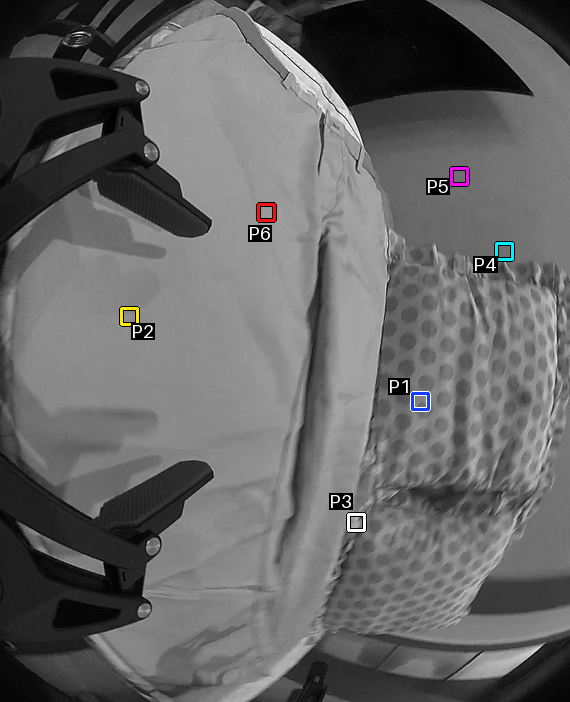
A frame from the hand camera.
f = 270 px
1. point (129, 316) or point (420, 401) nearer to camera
point (129, 316)
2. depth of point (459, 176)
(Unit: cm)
45.7 cm
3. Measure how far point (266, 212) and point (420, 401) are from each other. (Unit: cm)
36.3 cm
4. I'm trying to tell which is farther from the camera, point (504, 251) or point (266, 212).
point (504, 251)
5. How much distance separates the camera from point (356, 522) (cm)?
40.1 cm
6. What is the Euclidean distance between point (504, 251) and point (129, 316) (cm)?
66.6 cm
